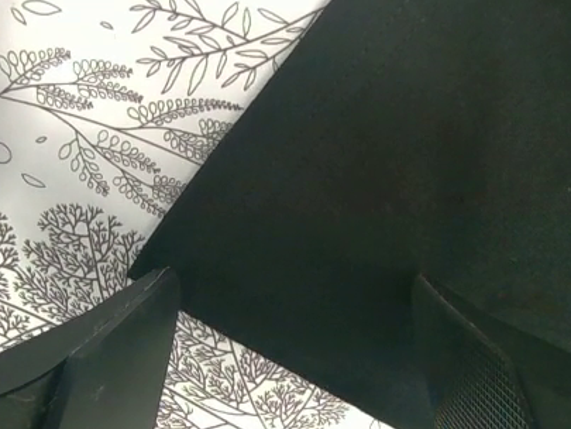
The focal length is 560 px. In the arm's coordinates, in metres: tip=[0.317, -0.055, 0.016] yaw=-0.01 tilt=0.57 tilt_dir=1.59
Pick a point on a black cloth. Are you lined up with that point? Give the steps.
Black cloth: pixel (513, 115)
Where the gripper would land: (290, 281)
Error right in the image: about 0.055 m
Error up in the image: about 0.047 m
Image right, in the arm's axes = (cos(yaw), sin(yaw)) = (cos(-0.01), sin(-0.01)) = (1.000, -0.010)
Image up, in the arm's axes = (-sin(yaw), cos(yaw)) = (0.010, 1.000)
Move = error right * image right + error up * image up = 0.055 * (1.000, -0.010) + 0.047 * (0.010, 1.000) = (0.055, 0.046) m
Target = tip + move = (0.317, -0.055) + (0.055, 0.046) = (0.372, -0.009) m
Distance to move = sqrt(0.055^2 + 0.046^2) = 0.072 m
Lined up (within 0.02 m)? 0.072 >= 0.02, so no
